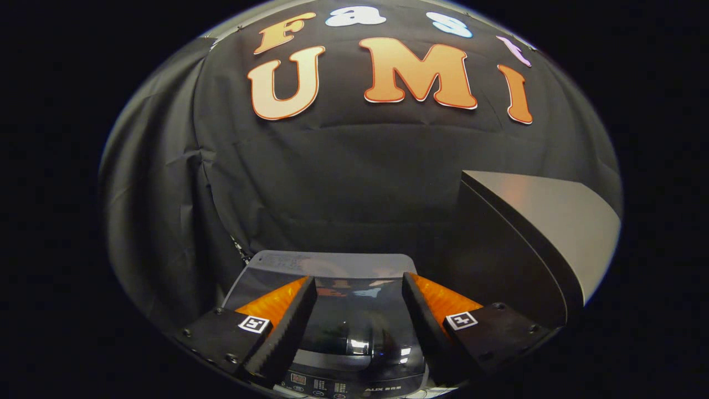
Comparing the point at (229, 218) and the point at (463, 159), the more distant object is the point at (229, 218).
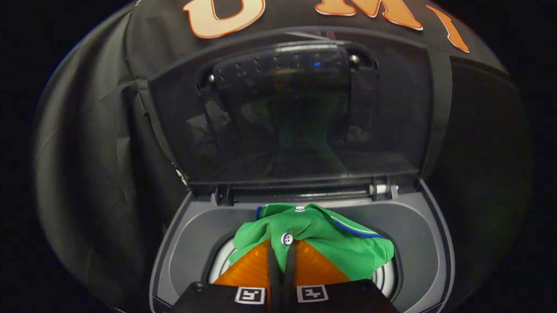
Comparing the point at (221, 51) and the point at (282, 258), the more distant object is the point at (221, 51).
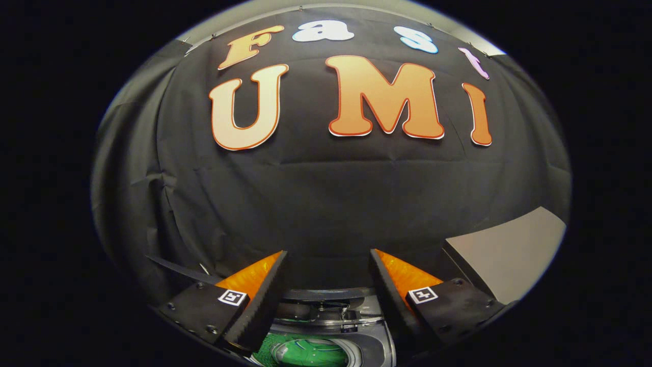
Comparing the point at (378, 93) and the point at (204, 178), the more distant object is the point at (204, 178).
